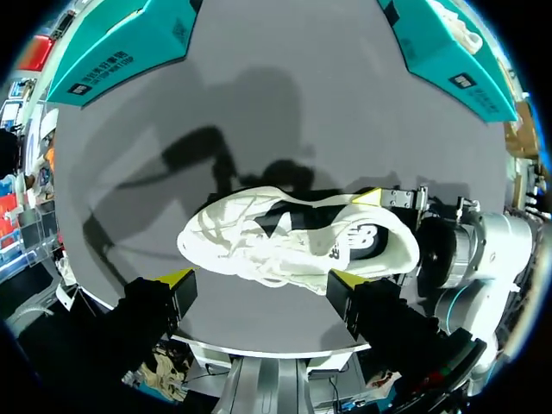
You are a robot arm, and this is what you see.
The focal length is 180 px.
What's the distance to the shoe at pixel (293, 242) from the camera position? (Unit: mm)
171 millimetres
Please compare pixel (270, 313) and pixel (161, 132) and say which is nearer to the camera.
pixel (161, 132)
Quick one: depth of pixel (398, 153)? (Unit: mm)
226 millimetres
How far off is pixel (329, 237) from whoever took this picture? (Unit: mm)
161 millimetres
